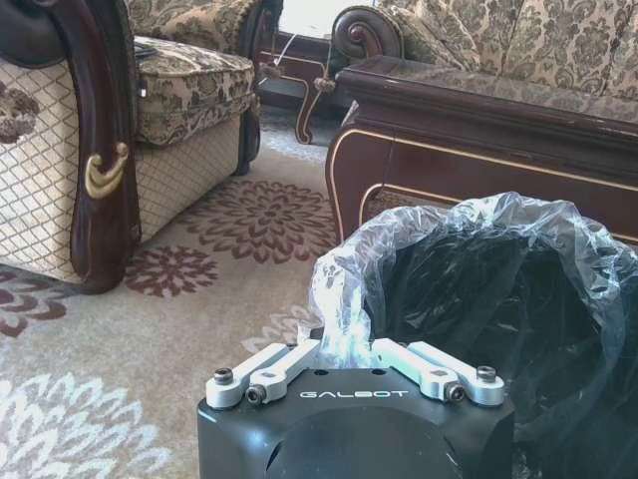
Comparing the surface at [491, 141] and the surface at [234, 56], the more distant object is the surface at [234, 56].
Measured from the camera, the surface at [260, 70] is 145cm away.
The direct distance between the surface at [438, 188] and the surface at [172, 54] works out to 66cm.
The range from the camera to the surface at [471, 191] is 73cm.
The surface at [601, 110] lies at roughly 71cm from the camera.
